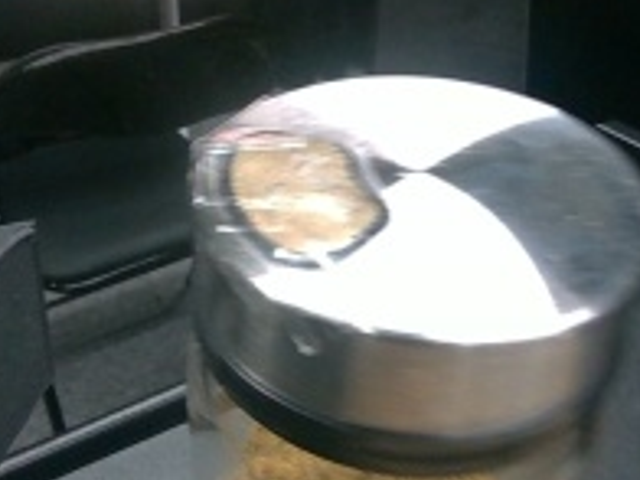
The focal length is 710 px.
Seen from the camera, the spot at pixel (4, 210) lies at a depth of 1.095 metres.
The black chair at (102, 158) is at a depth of 1.233 metres.
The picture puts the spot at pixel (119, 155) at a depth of 1.249 metres.
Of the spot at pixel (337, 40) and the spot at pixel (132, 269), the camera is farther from the spot at pixel (337, 40).
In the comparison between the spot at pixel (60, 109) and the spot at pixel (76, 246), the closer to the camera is the spot at pixel (60, 109).
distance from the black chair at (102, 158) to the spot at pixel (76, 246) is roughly 0.254 metres
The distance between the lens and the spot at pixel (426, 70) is 1.289 metres.
